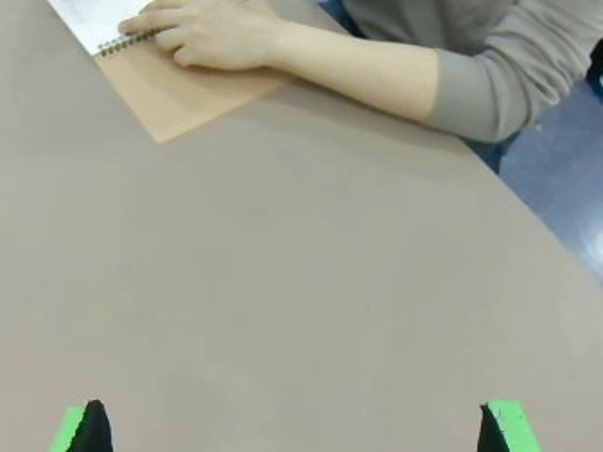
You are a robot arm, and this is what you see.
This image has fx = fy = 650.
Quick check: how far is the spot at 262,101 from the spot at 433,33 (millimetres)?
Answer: 304 millimetres.
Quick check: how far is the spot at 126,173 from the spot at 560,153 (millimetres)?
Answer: 1628 millimetres.
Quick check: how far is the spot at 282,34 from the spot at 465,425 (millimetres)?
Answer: 407 millimetres.
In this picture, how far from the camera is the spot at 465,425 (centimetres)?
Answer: 50 centimetres.
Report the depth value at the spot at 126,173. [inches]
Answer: 23 inches.
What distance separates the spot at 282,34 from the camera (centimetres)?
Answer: 63 centimetres.
